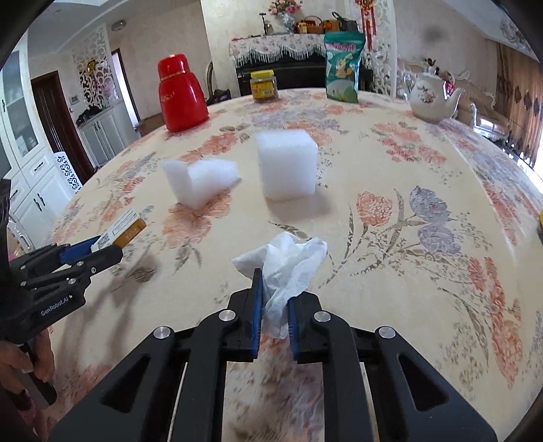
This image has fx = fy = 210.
With the surface at x=334, y=83 set to zero depth, the surface at x=101, y=153 sits at 69.5 inches.
From where the picture was taken, the tissue at pixel x=284, y=268 is about 4.1 inches away.
Weighing the surface at x=157, y=108 against the surface at x=330, y=248 for camera distance, the nearer is the surface at x=330, y=248.
Looking through the camera, the surface at x=243, y=307 is about 3.3 inches away.
From the lens, the surface at x=166, y=79 is about 16.6 inches away.
